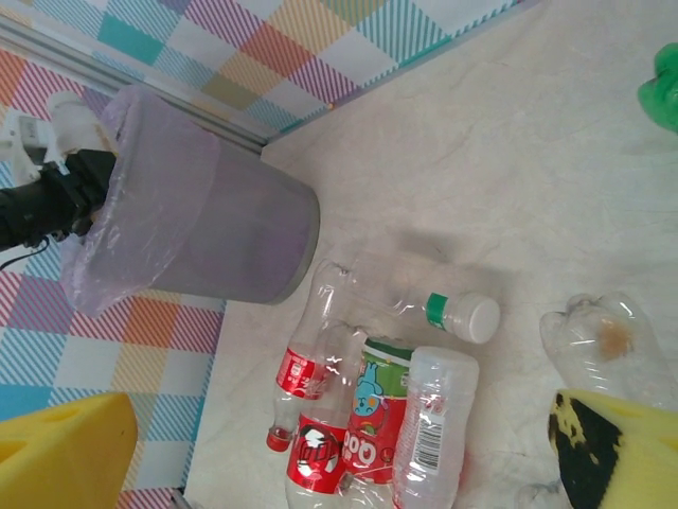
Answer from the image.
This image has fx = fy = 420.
- the green bottle seen at <658, 94> up/down from approach axis (gripper frame): up: 48 millimetres
- sideways move to the green bottle seen at <658, 94>: right: 205 millimetres
- gripper advance needed to reach the green bottle seen at <658, 94>: 215 millimetres
- Euclidean distance to the white-capped bottle seen at <443, 375> from fingertips: 256 millimetres
